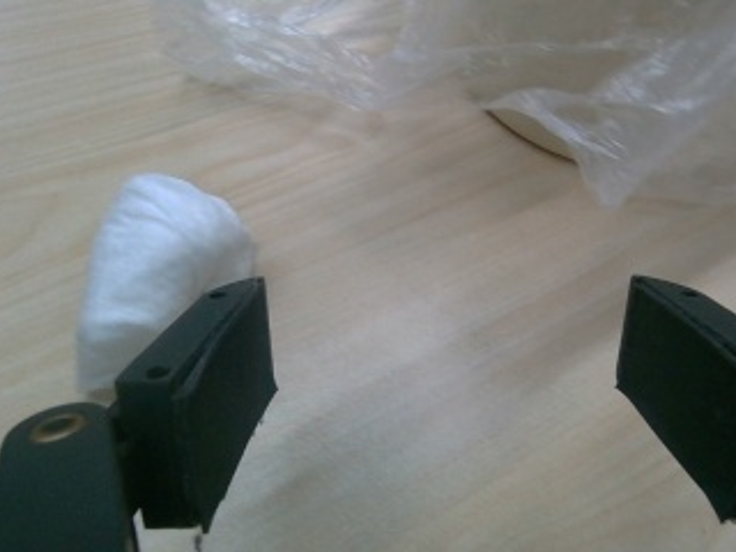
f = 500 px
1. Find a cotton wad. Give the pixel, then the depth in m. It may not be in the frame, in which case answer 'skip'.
(157, 270), 0.127 meters
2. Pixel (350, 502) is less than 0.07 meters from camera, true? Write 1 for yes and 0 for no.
0
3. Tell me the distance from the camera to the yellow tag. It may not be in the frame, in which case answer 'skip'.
skip
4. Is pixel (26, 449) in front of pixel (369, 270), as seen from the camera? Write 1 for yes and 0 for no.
1
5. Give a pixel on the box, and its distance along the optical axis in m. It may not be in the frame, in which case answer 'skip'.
skip
